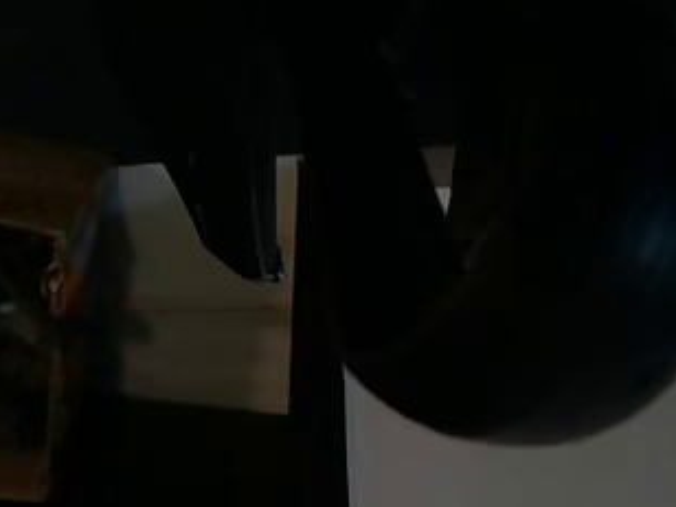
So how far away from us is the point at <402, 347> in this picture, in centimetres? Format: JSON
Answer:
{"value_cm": 6.3}
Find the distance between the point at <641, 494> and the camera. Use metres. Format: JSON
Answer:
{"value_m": 0.455}
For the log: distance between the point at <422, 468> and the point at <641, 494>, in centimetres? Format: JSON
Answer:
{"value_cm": 11.5}
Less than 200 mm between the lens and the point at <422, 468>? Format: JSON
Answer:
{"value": false}
